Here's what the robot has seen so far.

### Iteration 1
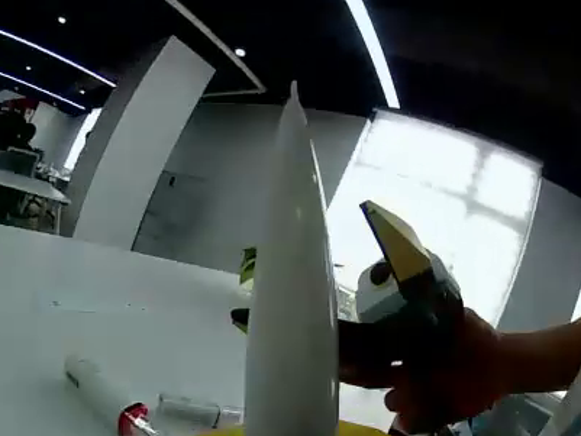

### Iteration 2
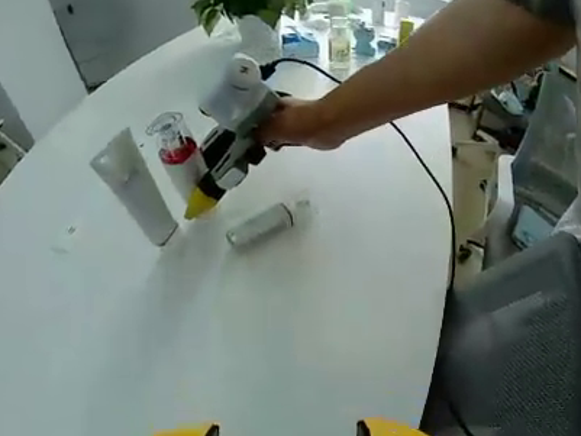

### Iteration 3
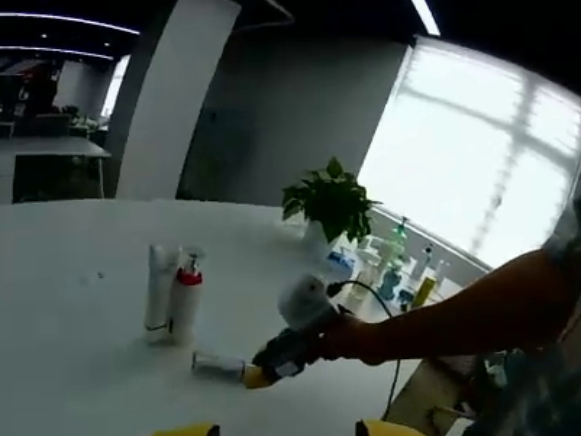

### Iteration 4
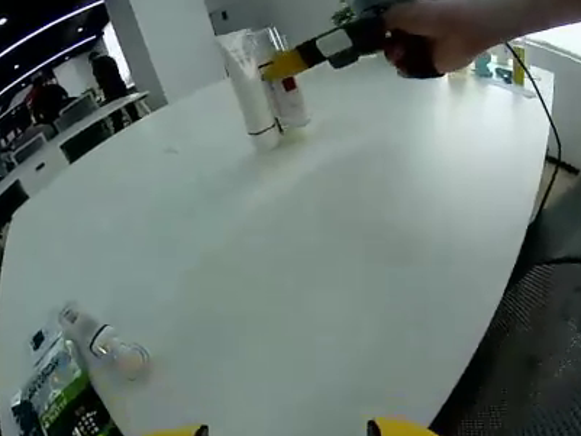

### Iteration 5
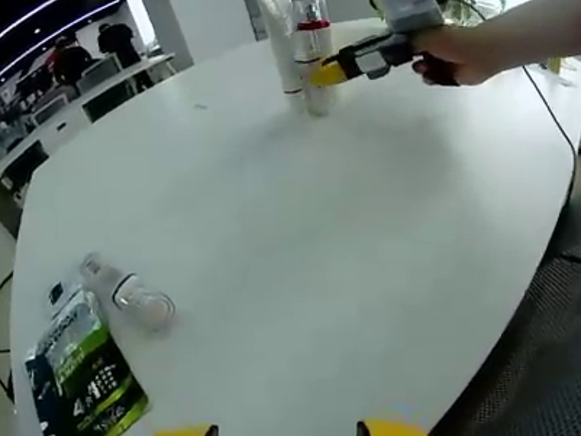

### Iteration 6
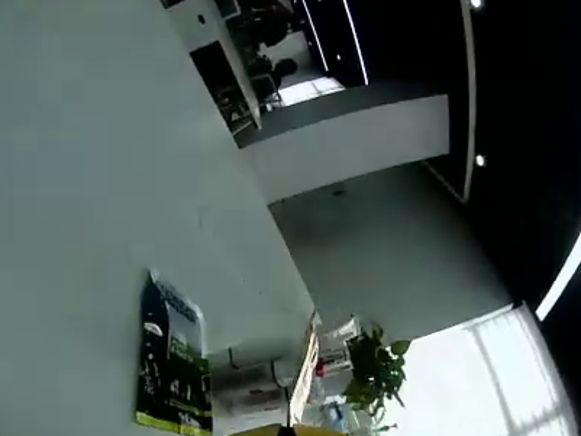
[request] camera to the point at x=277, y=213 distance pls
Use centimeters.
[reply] 384
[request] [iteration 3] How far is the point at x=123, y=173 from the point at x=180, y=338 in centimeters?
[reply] 258
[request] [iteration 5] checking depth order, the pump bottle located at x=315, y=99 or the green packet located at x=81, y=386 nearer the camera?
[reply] green packet
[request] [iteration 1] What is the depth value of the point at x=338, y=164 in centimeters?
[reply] 290
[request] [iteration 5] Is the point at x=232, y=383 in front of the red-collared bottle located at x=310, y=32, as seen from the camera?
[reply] Yes.
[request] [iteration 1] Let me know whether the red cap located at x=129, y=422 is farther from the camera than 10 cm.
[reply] Yes.
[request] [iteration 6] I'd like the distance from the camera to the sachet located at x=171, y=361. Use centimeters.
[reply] 25
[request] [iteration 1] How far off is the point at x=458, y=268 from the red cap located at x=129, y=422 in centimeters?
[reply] 251
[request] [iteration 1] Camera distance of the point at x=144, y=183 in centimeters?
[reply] 279
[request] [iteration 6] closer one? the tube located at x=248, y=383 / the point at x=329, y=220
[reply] tube located at x=248, y=383
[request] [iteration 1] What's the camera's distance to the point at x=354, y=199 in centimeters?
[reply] 276
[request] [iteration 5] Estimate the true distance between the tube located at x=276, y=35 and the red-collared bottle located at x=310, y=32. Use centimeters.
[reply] 5
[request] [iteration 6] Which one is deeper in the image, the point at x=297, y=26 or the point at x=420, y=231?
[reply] point at x=297, y=26
